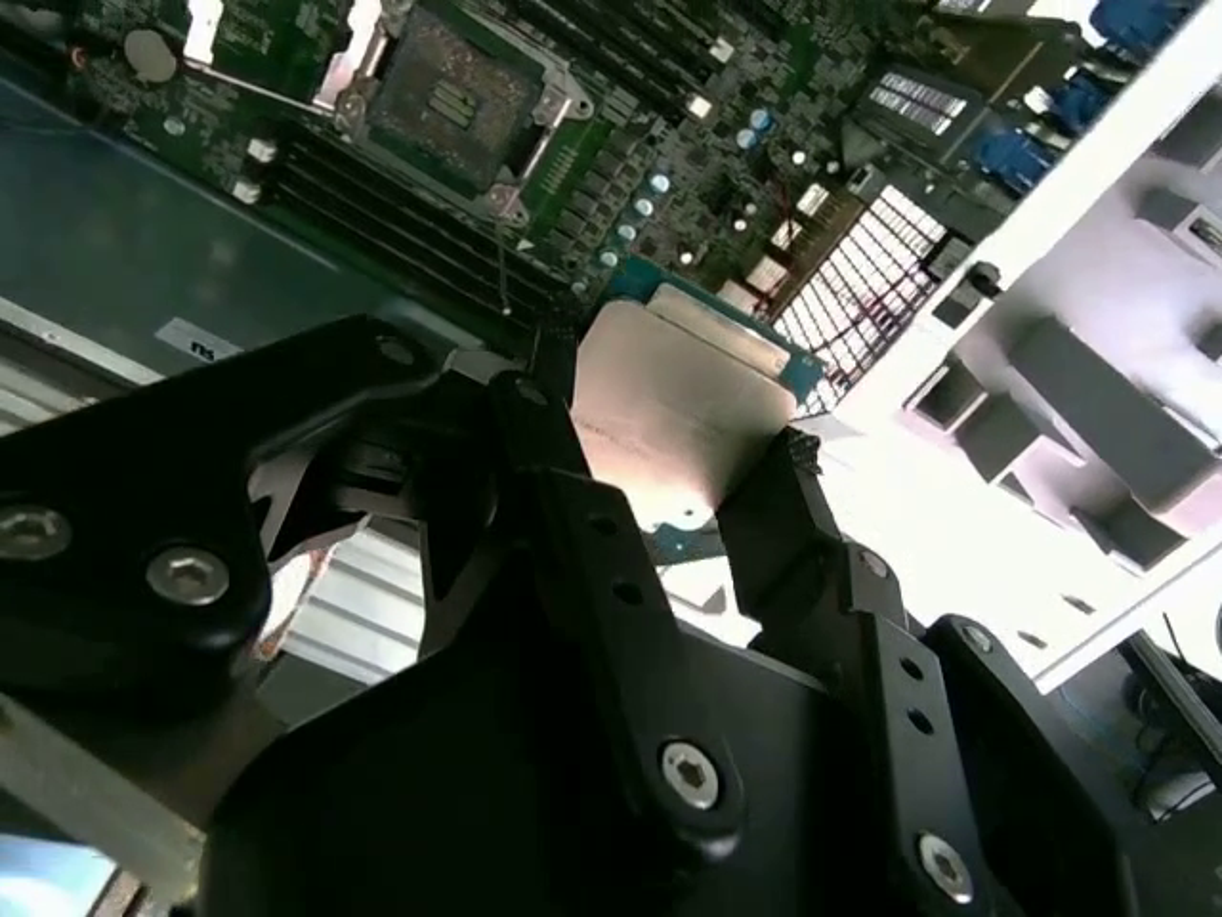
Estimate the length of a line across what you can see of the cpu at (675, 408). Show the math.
Physical size ≈ 4.0 cm
Edges: (580, 349), (755, 457)
Apparent size = √((755 - 580)² + (457 - 349)²) = 206 px
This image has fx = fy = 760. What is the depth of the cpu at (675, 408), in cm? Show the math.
Distance from the camera = focal length × physical size / apparent size = 760 × 4.0 / 206 = 14.8 cm
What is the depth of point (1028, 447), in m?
0.38
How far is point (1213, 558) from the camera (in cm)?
48.0
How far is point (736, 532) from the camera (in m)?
0.15
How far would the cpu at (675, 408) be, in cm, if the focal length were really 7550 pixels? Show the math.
Distance from the camera = focal length × physical size / apparent size = 7550 × 4.0 / 206 = 146.6 cm
